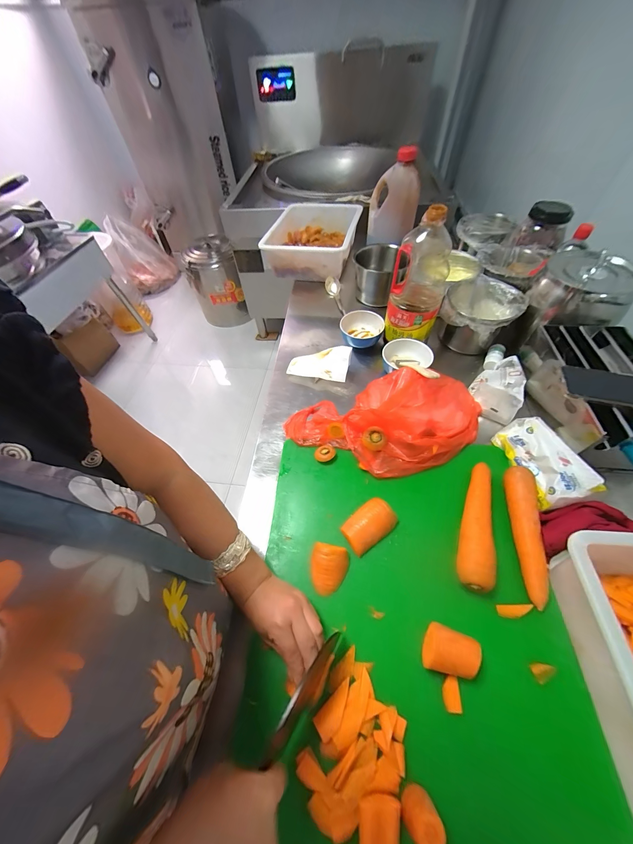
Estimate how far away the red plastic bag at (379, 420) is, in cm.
53.7
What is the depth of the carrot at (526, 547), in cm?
41.1
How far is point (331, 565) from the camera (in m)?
0.396
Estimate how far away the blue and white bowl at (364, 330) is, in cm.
71.1
